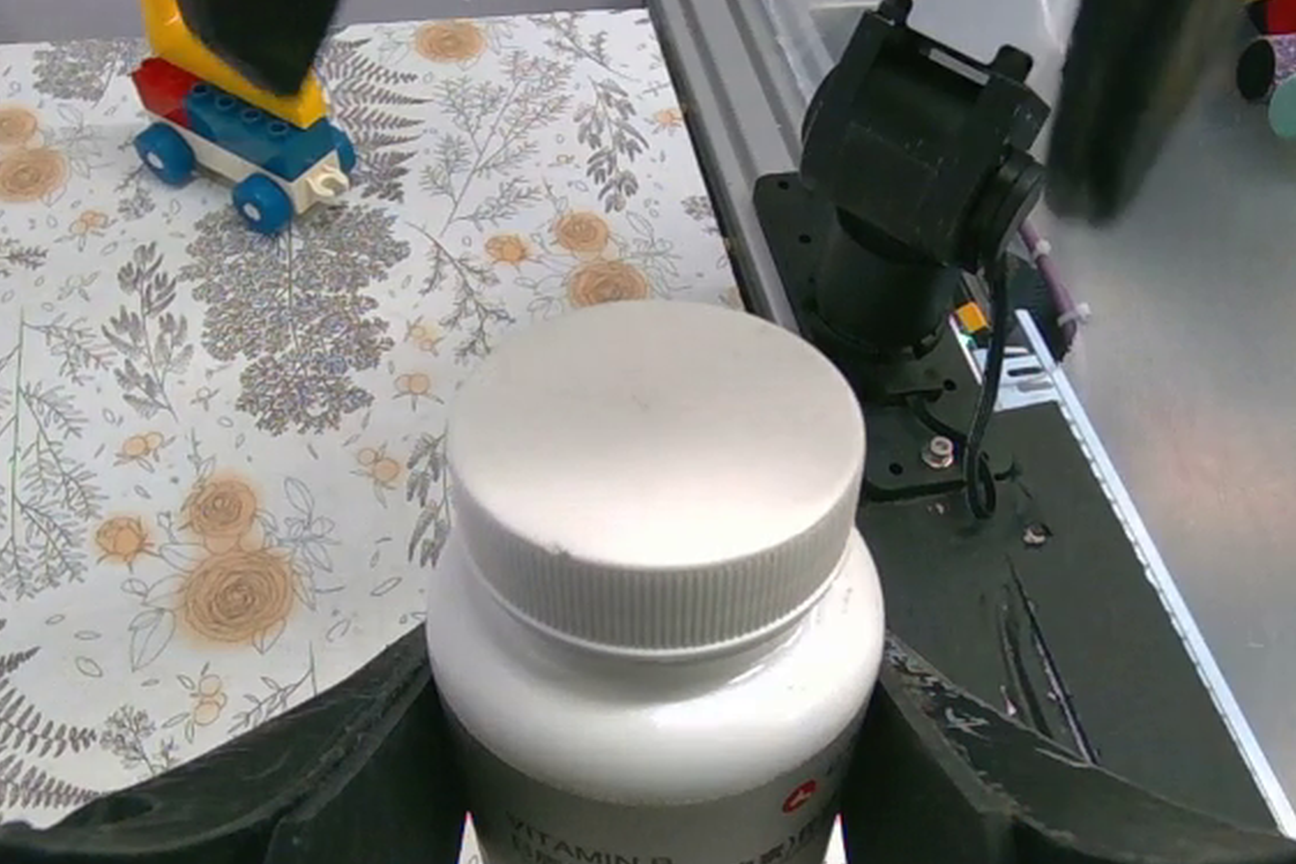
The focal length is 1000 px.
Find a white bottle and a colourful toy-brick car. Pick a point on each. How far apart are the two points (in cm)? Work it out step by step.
White bottle: at (654, 708), depth ≈ 9.1 cm
Colourful toy-brick car: at (239, 128), depth ≈ 46.6 cm
Offset across the image ≈ 28.2 cm
Depth offset = 46.6 - 9.1 = 37.5 cm
Total distance = √(offset across the image² + depth offset²) = √(28.2² + 37.5²) = 46.9 cm
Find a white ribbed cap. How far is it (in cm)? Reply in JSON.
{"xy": [654, 463], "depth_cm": 8.7}
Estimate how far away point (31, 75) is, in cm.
53.9
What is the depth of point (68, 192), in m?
0.494
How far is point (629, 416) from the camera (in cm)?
9.1
